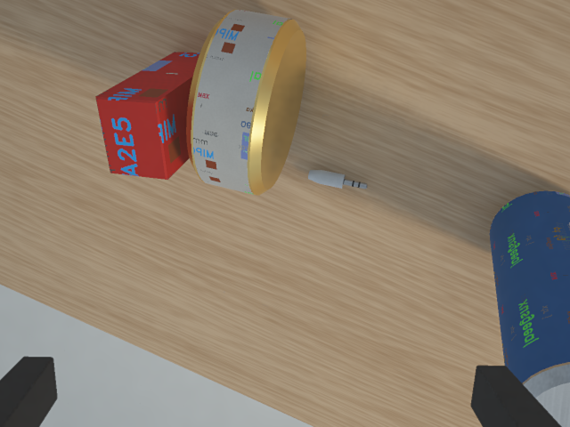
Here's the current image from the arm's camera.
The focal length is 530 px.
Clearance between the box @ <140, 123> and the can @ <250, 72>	8 mm
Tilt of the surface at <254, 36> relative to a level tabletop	64°
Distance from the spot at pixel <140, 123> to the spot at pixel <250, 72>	55 mm
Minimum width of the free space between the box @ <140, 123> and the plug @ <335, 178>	57 mm
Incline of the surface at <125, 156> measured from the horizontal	0°
